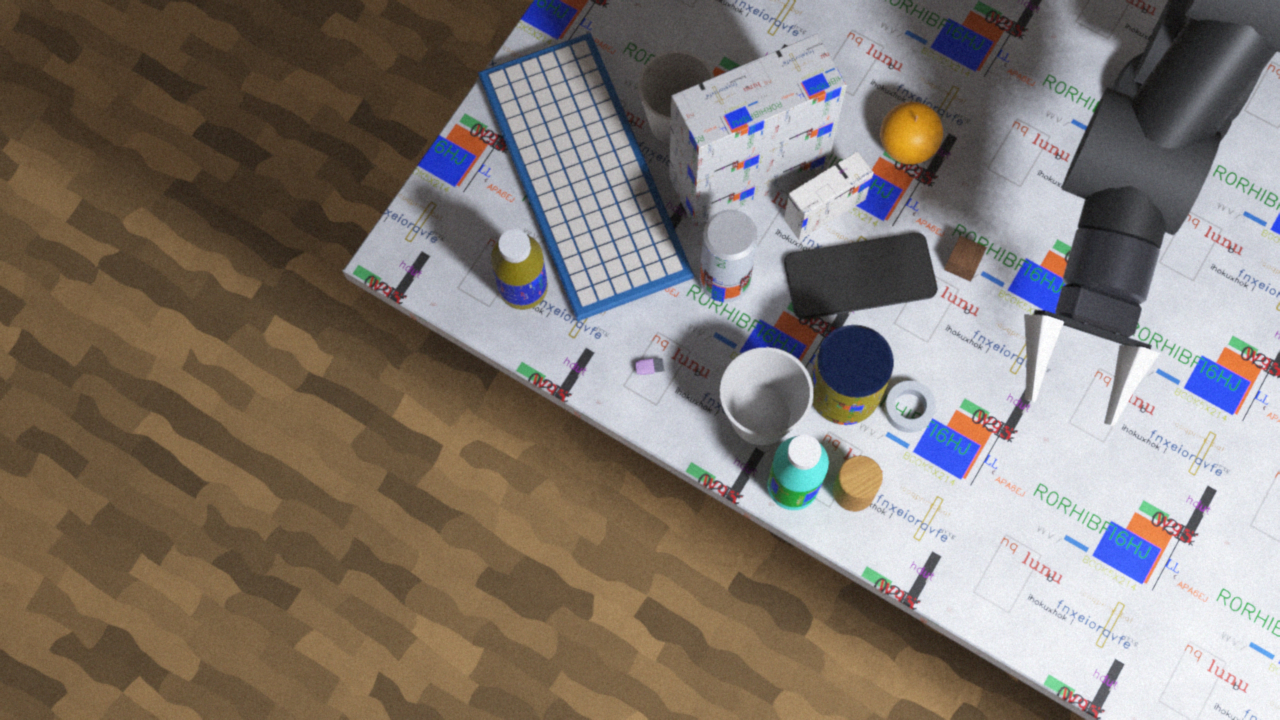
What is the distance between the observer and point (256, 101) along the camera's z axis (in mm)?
2886

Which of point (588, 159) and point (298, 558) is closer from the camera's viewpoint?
point (588, 159)

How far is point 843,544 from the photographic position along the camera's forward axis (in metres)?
1.772

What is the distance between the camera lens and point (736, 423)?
1722 millimetres

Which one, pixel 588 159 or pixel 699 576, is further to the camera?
pixel 699 576

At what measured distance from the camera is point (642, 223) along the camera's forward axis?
1.857m

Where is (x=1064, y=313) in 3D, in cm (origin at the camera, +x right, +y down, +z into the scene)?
(37.2, -4.1, 155.8)

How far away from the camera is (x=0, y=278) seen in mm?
2798

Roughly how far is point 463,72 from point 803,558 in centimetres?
96.3

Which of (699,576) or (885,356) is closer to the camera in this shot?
(885,356)

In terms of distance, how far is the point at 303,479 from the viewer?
2.699 m

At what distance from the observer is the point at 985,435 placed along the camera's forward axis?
5.919 feet

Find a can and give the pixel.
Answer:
[728, 255]

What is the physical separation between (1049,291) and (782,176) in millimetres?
302

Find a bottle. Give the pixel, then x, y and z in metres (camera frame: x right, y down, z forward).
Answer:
(519, 270), at (-0.119, -0.088, 1.754)

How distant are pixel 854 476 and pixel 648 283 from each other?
300 millimetres

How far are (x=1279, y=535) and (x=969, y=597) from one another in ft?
1.044

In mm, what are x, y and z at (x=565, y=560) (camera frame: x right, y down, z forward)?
(-111, 300, 2660)

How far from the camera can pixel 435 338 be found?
9.071 ft
